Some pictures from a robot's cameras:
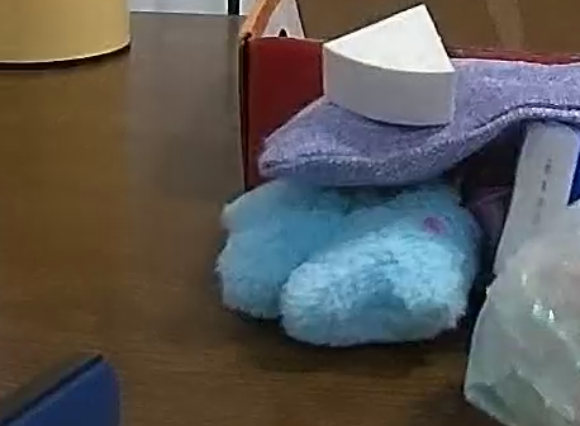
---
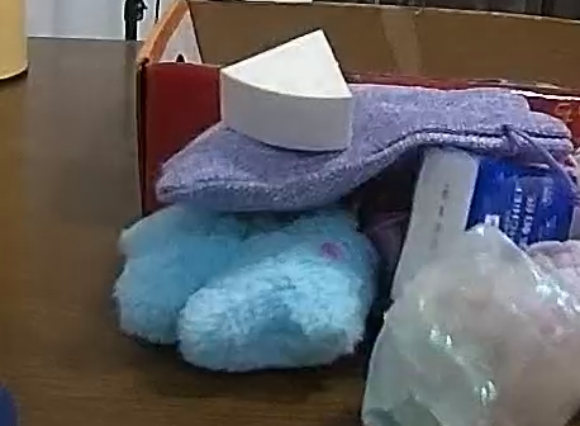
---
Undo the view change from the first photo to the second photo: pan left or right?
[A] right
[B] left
[B]
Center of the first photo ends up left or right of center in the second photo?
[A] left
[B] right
[A]
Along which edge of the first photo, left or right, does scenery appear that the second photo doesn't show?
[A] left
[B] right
[A]
